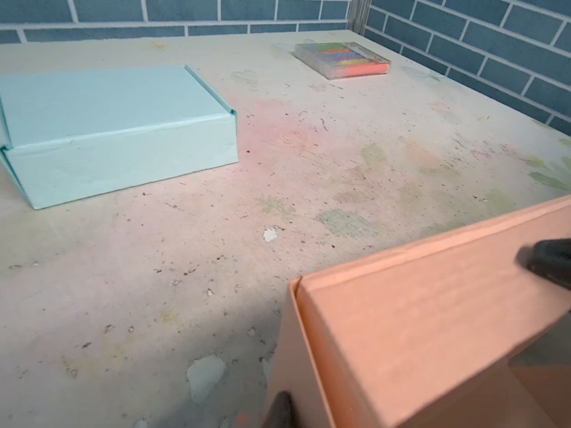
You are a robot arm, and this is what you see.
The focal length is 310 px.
**Question:** In the unaltered camera image, is the lid at (x=56, y=106) to the right or left of the gripper?
**Answer:** left

**Question:** If a marble started at the box at (x=92, y=133) and rolled straight toward the left edge of the photo, would it cross the photo's centre line?
**Answer:** no

